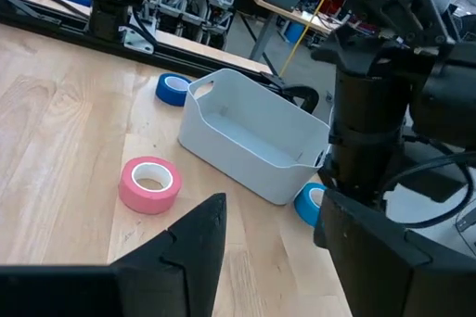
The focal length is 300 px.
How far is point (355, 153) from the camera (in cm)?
25.4
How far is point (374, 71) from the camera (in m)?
0.214
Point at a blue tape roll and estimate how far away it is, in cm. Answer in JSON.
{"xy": [173, 83], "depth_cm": 48.1}
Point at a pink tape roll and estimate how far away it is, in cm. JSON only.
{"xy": [148, 201], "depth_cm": 29.8}
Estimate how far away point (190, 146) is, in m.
0.406
